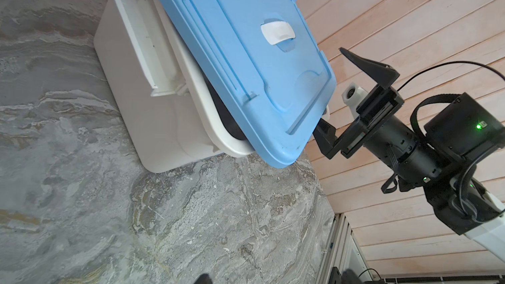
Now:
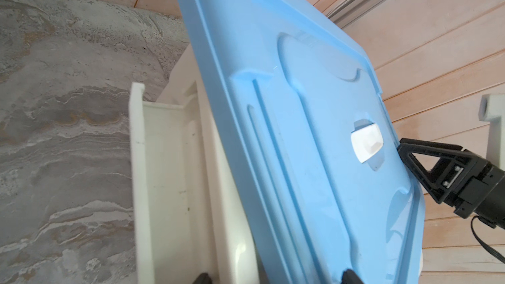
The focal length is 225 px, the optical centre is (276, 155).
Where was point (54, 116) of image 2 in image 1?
[34, 25]
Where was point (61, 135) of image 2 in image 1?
[42, 39]
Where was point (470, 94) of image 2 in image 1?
[378, 31]
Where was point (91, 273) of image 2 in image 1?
[83, 136]
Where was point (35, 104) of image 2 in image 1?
[17, 13]
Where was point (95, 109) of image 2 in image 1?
[65, 25]
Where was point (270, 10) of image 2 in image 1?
out of view
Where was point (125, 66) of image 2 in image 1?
out of view
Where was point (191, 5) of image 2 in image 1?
out of view
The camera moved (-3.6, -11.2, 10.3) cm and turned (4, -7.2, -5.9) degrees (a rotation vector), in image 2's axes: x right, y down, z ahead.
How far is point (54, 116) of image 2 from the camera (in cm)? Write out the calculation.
Same point in image 1: (34, 25)
Lens distortion: small, but non-square pixels can throw off triangulation
Estimated depth: about 18.9 cm
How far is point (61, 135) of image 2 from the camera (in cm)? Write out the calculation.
Same point in image 1: (42, 39)
Lens distortion: small, but non-square pixels can throw off triangulation
Estimated depth: about 18.9 cm
